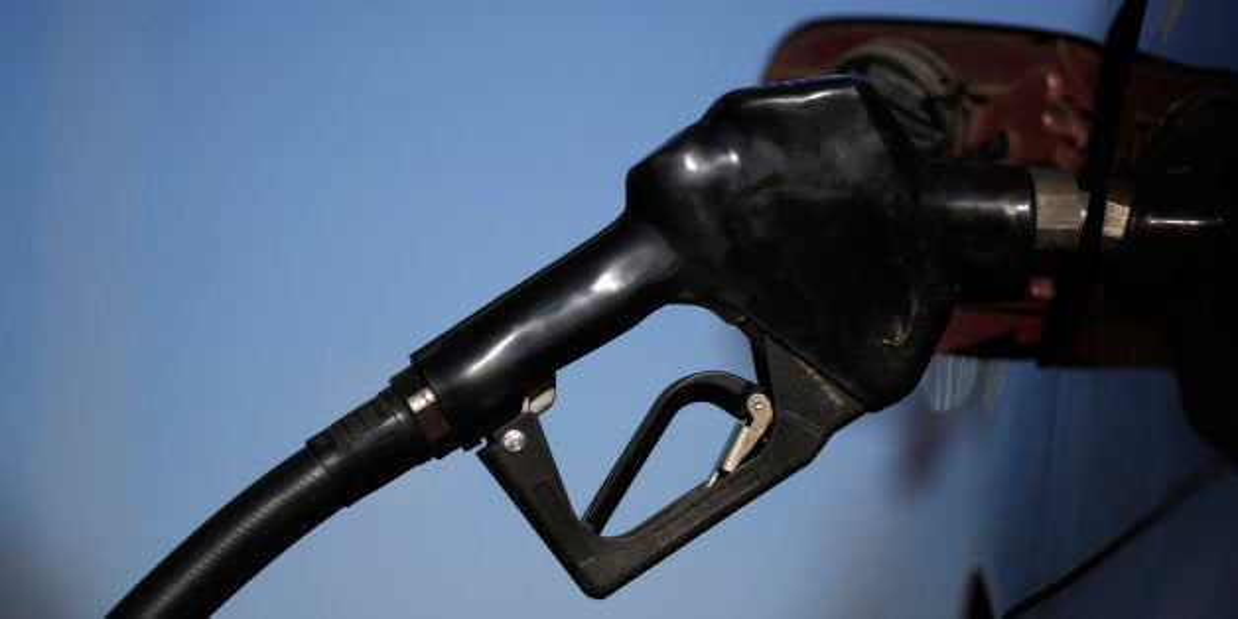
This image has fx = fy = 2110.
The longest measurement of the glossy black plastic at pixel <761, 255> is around 25.0 centimeters.
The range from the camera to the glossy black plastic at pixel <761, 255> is 82.8 centimeters.
